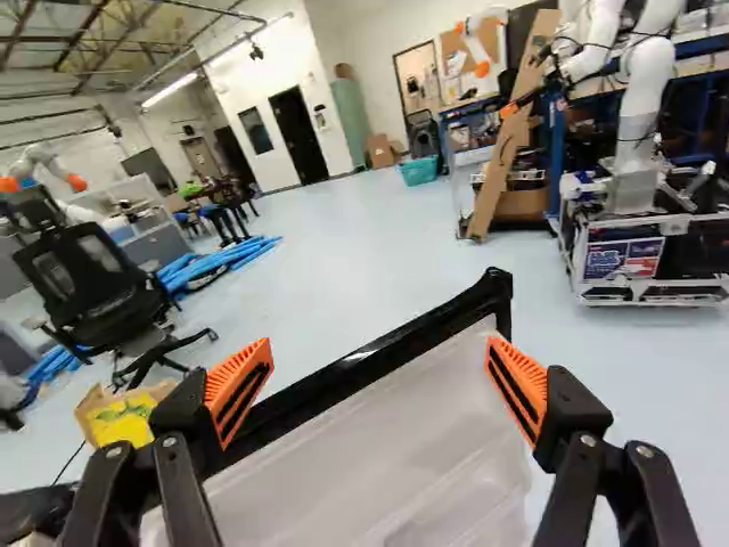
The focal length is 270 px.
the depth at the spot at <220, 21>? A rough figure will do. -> Approx. 18 feet
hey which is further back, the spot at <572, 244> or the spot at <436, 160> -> The spot at <436, 160>
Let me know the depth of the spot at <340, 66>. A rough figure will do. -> Approx. 18 feet
